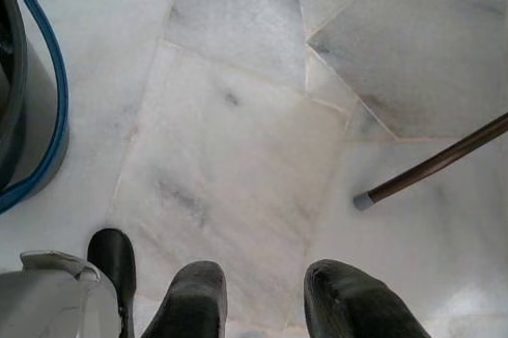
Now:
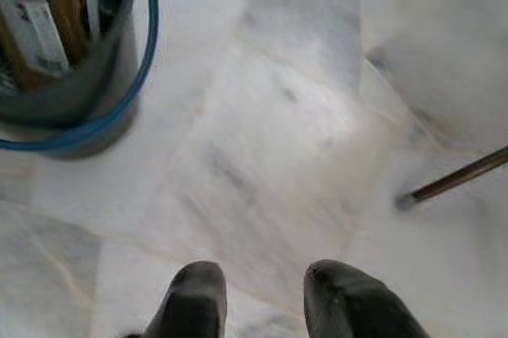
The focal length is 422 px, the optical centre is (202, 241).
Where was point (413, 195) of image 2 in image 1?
[370, 194]
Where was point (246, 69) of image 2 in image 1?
[181, 76]
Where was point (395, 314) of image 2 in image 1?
on the gripper
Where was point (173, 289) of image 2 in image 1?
on the gripper
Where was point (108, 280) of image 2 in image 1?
hidden
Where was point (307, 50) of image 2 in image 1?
[245, 45]
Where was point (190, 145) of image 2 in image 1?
[131, 169]
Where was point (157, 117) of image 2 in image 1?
[90, 143]
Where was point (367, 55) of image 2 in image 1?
[310, 42]
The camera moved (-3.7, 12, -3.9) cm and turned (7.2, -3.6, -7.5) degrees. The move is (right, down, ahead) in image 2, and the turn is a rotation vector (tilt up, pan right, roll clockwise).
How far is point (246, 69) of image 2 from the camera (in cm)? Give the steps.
Same point in image 1: (181, 76)
Lens distortion: small
Corrected for the turn = (181, 76) rotated by (-7.2, 3.6, 7.5) degrees = (225, 135)
Parallax in y = 135 − 69 = 66 px
Pixels from centre = 135 − 241 = -106 px
Depth = (focal length × move down − pixels from centre × move ahead) / parallax = (422 × 12 − (-106) × (-3.9)) / 66 = (5064 − 413.4) / 66 = 4650.6 / 66 = 70.5 cm
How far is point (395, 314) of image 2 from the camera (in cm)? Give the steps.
Same point in image 1: it moves with the camera, so can't triangulate
Depth by eye ≈ 6.9 cm
